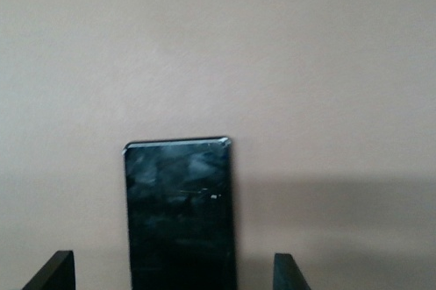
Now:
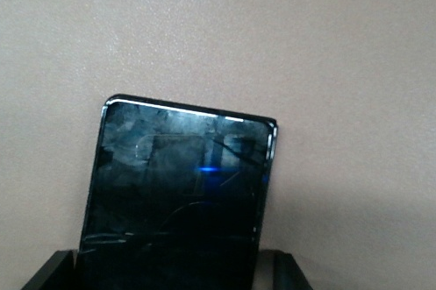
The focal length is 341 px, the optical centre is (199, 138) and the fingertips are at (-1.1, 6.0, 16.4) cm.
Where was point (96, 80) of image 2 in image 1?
[113, 135]
